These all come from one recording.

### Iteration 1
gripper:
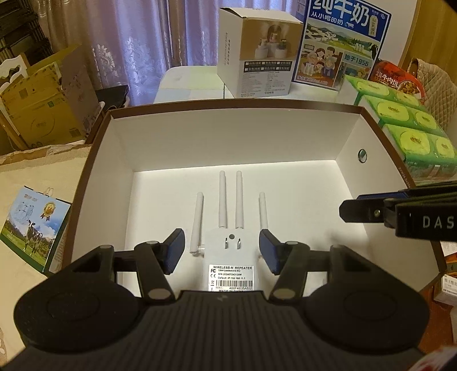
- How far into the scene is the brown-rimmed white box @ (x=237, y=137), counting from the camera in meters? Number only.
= 0.275
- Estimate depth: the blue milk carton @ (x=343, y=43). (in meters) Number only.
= 0.376

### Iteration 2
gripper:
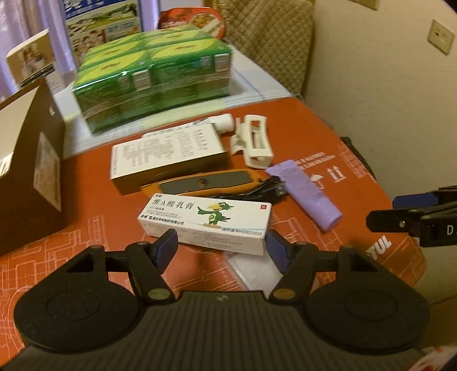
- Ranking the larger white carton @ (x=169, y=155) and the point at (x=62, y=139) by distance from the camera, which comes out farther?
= point at (x=62, y=139)

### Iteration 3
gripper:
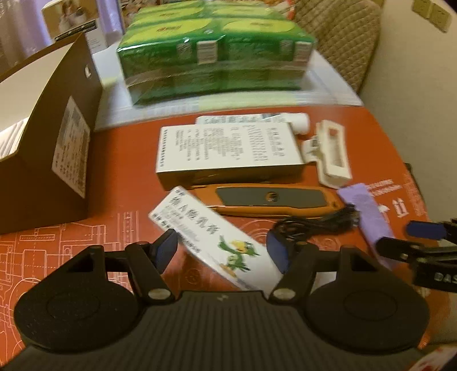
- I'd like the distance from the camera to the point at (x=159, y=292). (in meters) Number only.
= 0.061
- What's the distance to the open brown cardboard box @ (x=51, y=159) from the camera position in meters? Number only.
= 0.139

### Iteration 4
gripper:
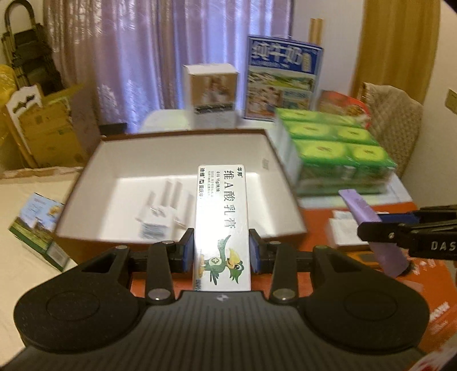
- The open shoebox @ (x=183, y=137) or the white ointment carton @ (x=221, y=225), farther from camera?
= open shoebox
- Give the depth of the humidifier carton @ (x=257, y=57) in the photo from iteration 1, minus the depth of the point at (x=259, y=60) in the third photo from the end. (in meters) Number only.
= -0.349
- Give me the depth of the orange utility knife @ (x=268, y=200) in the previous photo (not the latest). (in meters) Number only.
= 0.194

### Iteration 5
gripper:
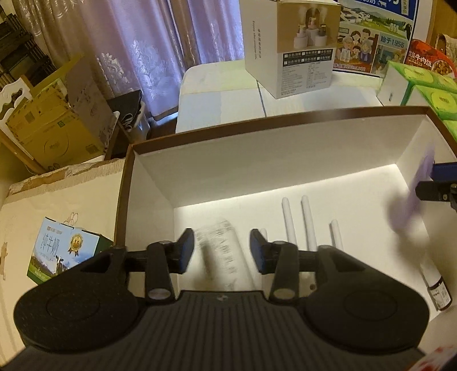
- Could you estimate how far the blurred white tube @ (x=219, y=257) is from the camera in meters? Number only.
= 0.197
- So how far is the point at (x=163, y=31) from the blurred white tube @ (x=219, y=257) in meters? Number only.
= 1.316
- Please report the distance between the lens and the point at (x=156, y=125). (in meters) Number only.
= 1.505
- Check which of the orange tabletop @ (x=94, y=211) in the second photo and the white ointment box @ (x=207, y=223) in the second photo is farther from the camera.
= orange tabletop
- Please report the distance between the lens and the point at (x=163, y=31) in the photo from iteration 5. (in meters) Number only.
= 1.010
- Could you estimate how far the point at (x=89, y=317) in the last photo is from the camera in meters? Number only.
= 0.043
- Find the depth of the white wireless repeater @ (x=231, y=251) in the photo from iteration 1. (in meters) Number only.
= 0.212
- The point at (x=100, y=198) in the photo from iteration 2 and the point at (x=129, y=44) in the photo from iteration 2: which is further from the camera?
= point at (x=129, y=44) in the photo from iteration 2
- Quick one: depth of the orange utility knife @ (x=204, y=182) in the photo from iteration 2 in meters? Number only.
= 0.244
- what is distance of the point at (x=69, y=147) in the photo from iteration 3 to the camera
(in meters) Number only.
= 0.176
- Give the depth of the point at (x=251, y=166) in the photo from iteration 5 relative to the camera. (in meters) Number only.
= 0.209
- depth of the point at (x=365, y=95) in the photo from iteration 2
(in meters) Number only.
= 0.640
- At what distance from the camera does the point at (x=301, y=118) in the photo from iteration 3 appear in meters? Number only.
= 0.238
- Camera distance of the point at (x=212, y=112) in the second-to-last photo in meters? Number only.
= 0.578
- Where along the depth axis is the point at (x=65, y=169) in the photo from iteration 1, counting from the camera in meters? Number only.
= 0.663
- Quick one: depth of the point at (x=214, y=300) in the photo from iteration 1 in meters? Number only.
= 0.058
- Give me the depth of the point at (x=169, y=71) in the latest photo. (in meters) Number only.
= 1.256
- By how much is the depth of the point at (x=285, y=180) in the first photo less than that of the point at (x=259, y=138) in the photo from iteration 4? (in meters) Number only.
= 0.115
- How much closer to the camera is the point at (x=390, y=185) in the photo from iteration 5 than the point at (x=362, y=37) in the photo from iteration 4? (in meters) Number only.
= 0.281
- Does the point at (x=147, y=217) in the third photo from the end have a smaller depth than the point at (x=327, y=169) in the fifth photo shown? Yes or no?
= yes
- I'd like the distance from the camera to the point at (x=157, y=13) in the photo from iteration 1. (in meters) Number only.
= 0.955
